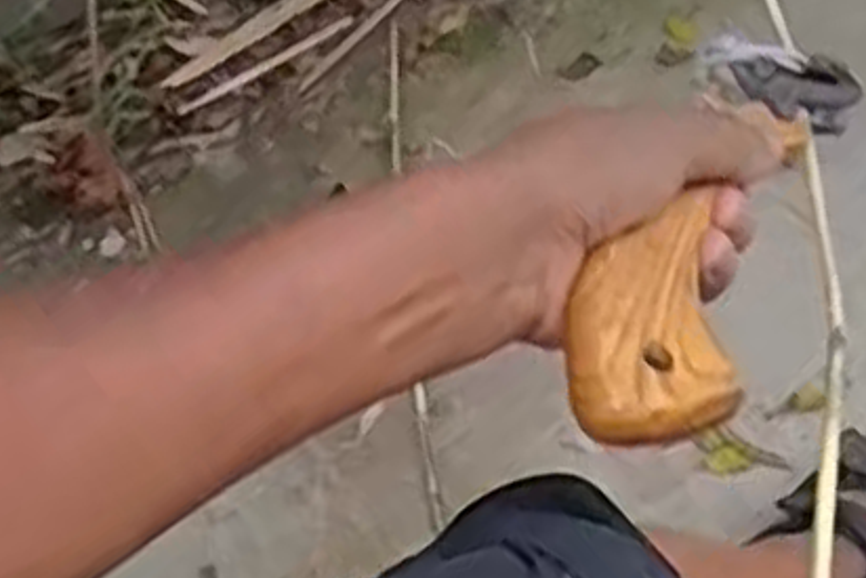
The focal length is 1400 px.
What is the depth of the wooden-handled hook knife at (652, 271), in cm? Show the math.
Edges: (776, 46), (617, 446)
True size parallel to the image plane: about 14.8 cm
Apparent size = sqrt((776 - 617)^2 + (446 - 46)^2) = 430 px
Distance = focal length * true size / apparent size = 1400 * 14.8 / 430 = 48.2 cm
